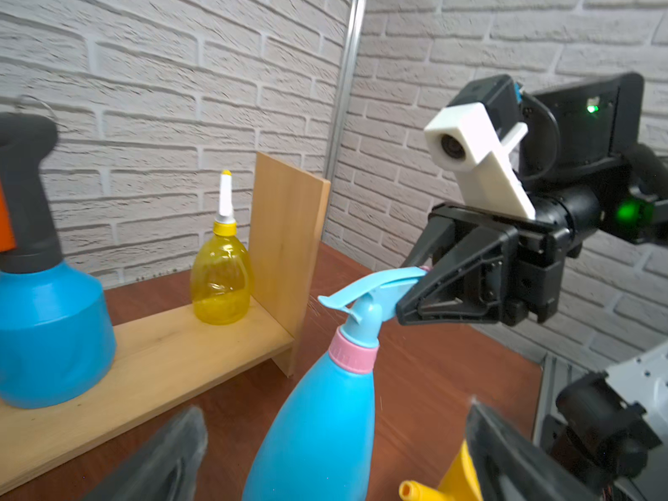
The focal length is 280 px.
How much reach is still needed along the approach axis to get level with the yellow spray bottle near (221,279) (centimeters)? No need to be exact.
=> 27 centimeters.
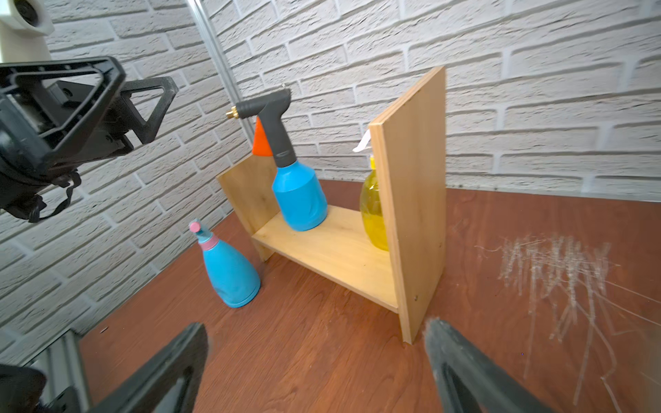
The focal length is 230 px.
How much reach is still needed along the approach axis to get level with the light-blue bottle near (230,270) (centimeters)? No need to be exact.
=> 28 centimeters.
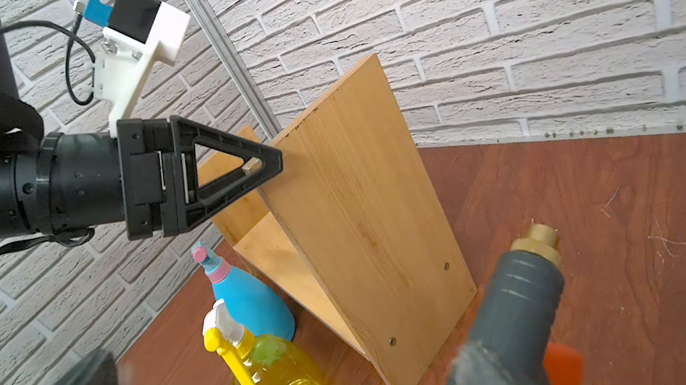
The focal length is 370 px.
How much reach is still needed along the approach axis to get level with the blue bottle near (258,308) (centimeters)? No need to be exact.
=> 30 centimeters.
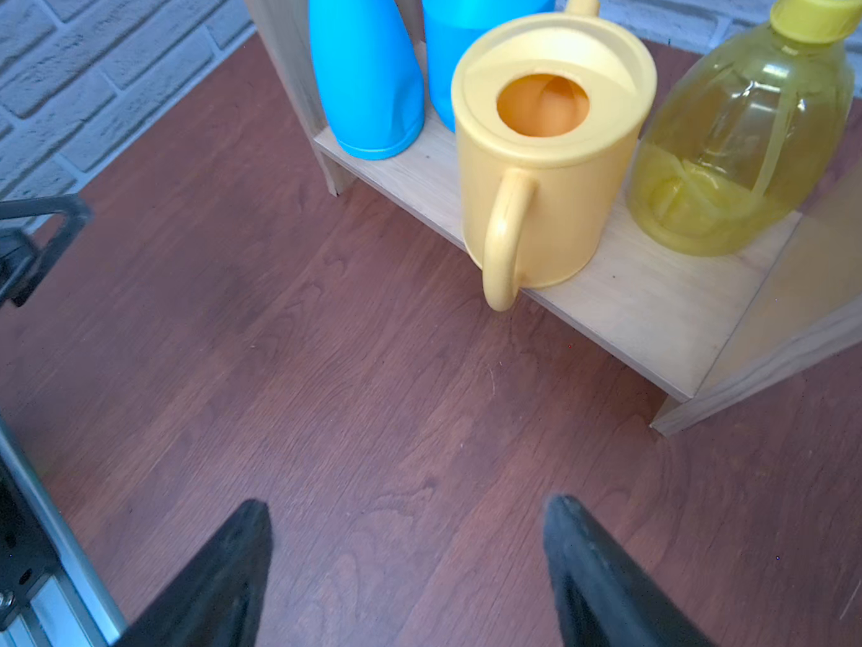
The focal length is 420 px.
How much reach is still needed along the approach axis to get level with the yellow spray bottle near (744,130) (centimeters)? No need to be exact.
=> 15 centimeters.
